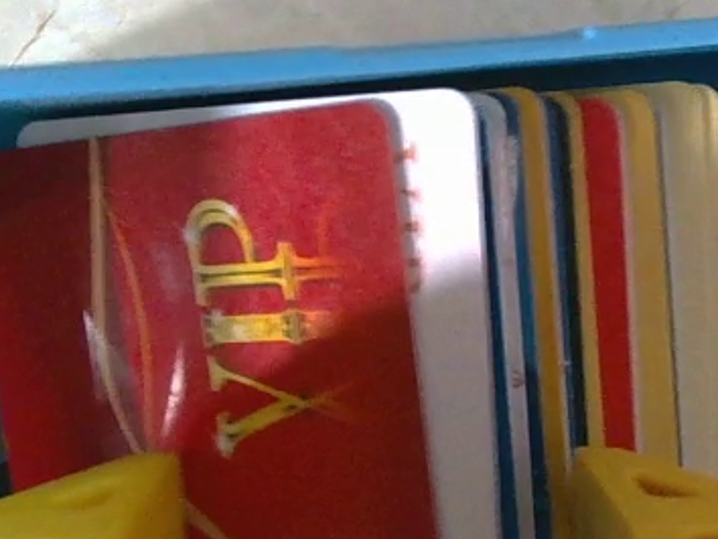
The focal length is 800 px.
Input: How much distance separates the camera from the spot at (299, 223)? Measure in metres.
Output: approximately 0.078 m
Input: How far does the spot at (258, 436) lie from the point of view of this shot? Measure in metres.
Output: approximately 0.089 m
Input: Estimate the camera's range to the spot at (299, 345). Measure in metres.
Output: approximately 0.084 m
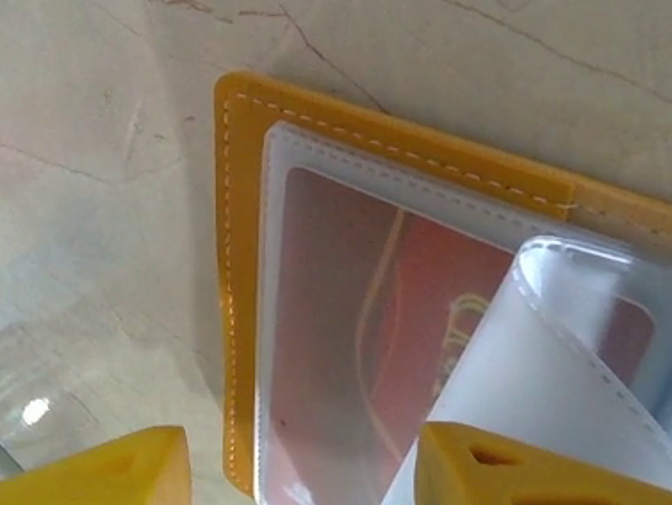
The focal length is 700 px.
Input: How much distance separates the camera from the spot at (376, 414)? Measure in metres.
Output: approximately 0.125 m
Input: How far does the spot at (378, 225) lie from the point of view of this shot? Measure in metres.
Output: approximately 0.108 m
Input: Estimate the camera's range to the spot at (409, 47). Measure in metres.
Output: approximately 0.097 m
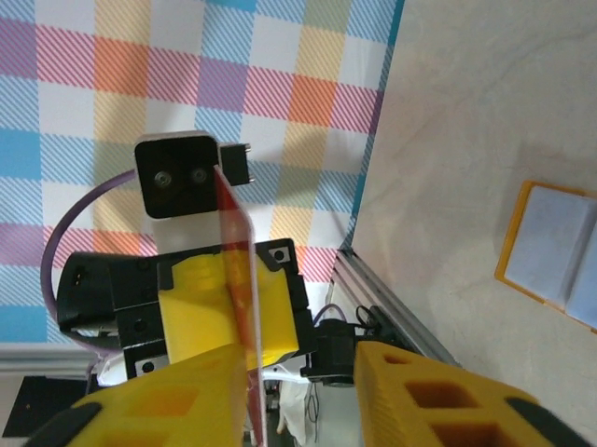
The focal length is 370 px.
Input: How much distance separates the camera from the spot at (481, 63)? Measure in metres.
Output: approximately 0.436 m
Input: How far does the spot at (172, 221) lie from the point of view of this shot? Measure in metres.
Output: approximately 0.193 m
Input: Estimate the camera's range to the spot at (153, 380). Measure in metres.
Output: approximately 0.071 m
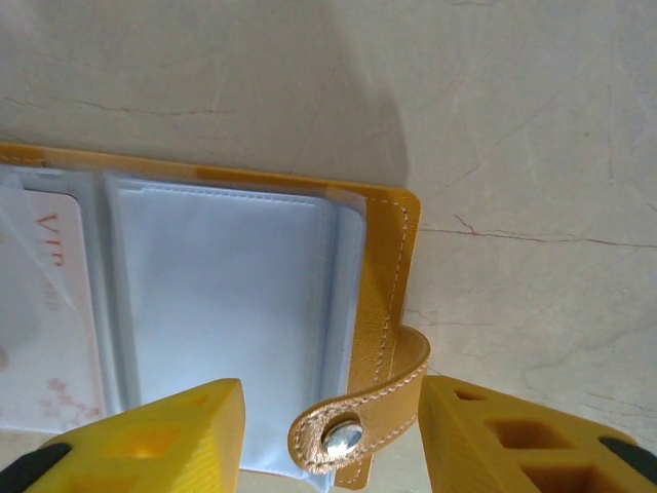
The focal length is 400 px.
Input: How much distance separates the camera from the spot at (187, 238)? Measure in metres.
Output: approximately 0.111 m
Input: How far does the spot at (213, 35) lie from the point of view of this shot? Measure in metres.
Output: approximately 0.096 m
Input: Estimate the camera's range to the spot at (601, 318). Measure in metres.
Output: approximately 0.112 m
